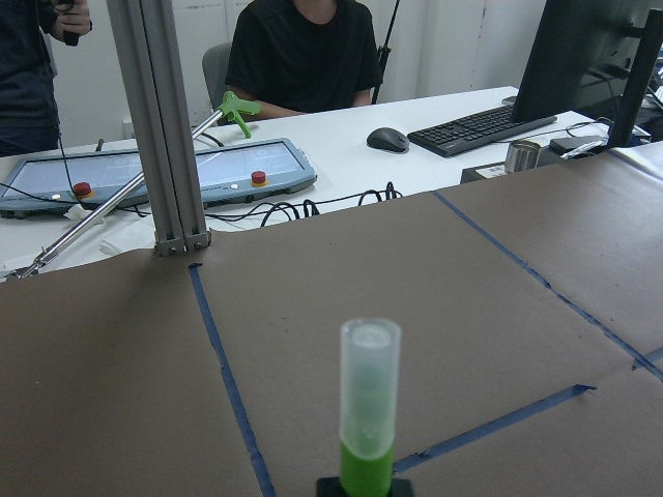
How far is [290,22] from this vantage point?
1.37m

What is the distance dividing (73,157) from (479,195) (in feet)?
2.80

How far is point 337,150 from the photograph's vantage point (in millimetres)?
1169

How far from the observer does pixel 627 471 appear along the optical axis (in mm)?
395

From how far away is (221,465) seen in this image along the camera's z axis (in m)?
0.40

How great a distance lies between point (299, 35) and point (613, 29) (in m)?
0.81

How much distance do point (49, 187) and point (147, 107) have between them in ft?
1.79

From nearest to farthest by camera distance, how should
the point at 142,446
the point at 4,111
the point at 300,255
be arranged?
the point at 142,446
the point at 300,255
the point at 4,111

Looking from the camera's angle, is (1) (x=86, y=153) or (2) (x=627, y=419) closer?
(2) (x=627, y=419)

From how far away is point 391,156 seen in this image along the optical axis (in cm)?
114.5

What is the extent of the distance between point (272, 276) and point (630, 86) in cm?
87.2

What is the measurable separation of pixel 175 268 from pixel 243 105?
72.9 centimetres

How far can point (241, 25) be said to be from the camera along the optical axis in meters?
1.37

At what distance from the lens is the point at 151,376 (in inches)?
18.52

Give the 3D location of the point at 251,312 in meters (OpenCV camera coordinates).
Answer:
(-0.092, 0.069, 0.548)

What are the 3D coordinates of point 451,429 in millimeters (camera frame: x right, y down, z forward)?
(105, 158, 427)

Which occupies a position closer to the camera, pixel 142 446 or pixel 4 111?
pixel 142 446

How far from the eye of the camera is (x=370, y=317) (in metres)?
0.54

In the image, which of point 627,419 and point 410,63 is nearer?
point 627,419

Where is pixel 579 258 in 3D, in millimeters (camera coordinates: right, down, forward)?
(332, 9, 645)

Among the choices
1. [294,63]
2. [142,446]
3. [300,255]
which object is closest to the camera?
[142,446]

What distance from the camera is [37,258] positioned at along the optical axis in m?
0.75

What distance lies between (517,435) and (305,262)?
0.32 metres
